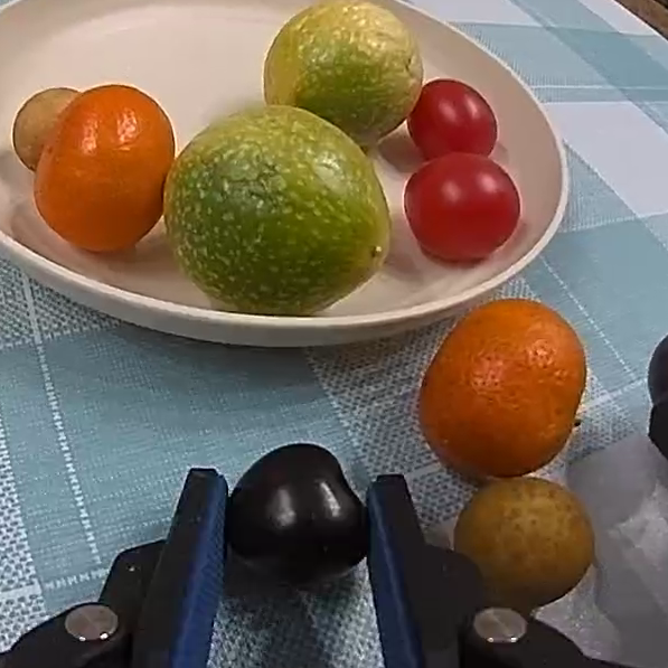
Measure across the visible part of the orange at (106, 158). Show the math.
Real span ≈ 4.1 cm
Endpoints: (86, 250), (122, 85)
Apparent span = √((122 - 86)² + (250 - 85)²) = 169 px
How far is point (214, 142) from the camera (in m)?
0.142
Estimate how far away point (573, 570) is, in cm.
12.0
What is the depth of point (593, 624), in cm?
13.3
